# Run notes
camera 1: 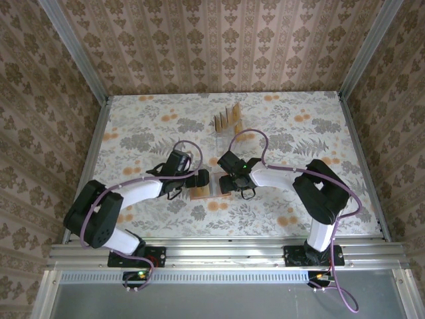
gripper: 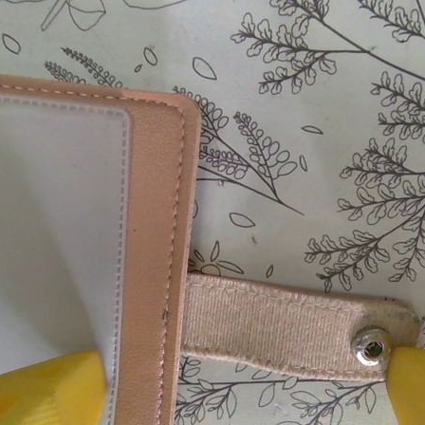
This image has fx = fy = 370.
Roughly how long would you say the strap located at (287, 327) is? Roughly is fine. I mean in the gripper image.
6 cm
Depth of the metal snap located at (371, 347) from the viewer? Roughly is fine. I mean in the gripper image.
9 cm
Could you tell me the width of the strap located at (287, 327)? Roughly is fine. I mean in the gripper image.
2 cm
